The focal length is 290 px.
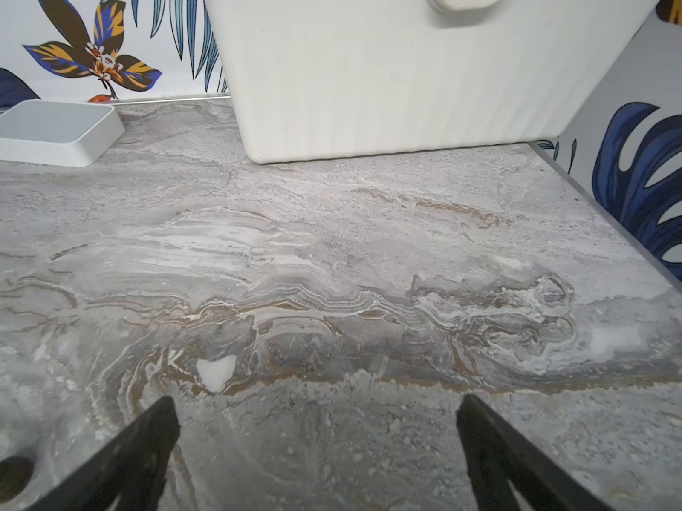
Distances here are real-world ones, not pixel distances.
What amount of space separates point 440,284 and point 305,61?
169 millimetres

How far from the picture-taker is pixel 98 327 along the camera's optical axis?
0.521ft

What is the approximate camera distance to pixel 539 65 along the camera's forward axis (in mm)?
234

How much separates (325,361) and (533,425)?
4.16 inches

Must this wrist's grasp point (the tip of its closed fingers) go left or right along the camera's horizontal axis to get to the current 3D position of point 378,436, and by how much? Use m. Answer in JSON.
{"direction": "right", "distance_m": 0.024}

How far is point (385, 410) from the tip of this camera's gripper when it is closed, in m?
0.06

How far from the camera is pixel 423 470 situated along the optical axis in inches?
5.28

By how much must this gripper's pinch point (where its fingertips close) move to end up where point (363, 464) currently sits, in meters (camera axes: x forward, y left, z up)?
(0.037, -0.016, -0.039)

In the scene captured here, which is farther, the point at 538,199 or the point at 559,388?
the point at 538,199

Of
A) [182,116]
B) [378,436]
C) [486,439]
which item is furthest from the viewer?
[182,116]

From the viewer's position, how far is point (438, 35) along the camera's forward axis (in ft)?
0.66

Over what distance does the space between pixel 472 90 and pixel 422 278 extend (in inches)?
6.09

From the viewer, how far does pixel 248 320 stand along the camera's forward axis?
0.17 meters

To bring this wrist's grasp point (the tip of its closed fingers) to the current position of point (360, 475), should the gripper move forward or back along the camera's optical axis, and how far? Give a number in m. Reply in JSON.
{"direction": "forward", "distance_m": 0.034}

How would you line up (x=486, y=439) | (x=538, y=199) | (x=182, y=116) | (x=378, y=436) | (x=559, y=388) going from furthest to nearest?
(x=182, y=116)
(x=538, y=199)
(x=559, y=388)
(x=378, y=436)
(x=486, y=439)

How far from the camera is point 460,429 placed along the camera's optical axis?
0.332 ft

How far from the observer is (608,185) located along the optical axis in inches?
12.17

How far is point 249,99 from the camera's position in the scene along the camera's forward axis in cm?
20.7

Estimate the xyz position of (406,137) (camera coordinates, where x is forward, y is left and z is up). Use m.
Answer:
(0.262, -0.058, 0.100)

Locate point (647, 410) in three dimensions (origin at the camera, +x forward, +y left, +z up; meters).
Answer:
(0.158, -0.154, -0.073)

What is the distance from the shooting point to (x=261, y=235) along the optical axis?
0.21 meters

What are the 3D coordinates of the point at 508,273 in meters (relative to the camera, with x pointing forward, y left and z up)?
(0.205, -0.114, -0.011)

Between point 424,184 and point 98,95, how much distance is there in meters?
0.43

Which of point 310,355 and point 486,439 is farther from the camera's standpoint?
point 310,355

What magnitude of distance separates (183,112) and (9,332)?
0.25 meters

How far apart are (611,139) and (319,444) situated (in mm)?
374

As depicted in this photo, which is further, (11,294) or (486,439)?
(11,294)
